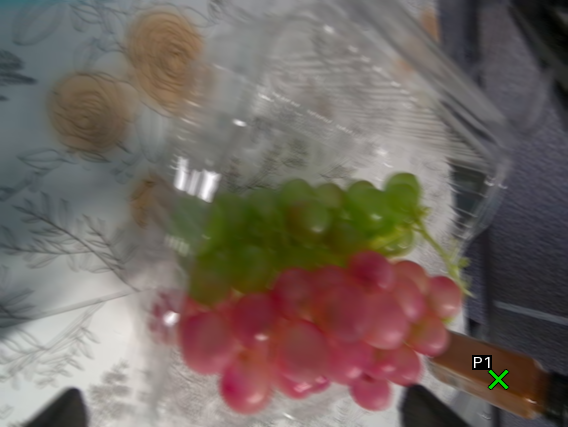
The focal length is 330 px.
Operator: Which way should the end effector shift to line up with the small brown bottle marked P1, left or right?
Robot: right
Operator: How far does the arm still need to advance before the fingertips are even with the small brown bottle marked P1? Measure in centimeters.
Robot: 14.1
